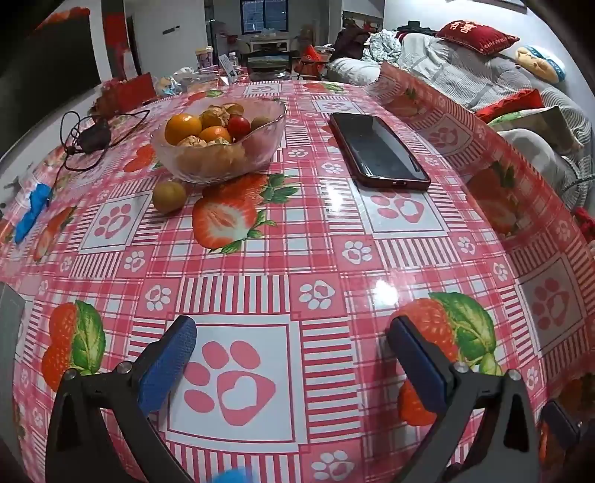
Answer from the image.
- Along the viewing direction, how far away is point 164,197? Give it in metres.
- 0.148 m
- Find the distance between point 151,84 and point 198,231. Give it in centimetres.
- 302.7 cm
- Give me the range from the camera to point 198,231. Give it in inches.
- 6.0 in
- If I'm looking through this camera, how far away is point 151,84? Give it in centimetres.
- 176.4 cm
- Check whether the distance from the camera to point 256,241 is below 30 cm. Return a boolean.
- true
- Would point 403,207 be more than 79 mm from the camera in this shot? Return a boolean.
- true
